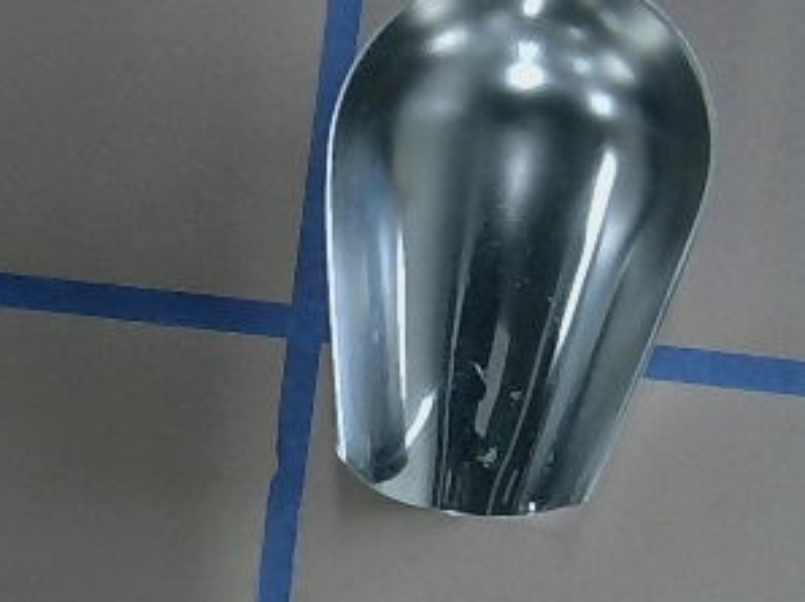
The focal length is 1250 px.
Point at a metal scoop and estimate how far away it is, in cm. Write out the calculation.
Pixel: (511, 271)
Opposite edges: (333, 134), (709, 134)
Apparent size = 709 − 333 = 376 px
Real size ≈ 9.4 cm
Depth = focal length × real size ÷ apparent size = 1250 × 9.4 ÷ 376 = 31.2 cm
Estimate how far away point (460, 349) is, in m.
0.332
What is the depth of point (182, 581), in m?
0.365
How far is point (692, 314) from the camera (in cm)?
35.6
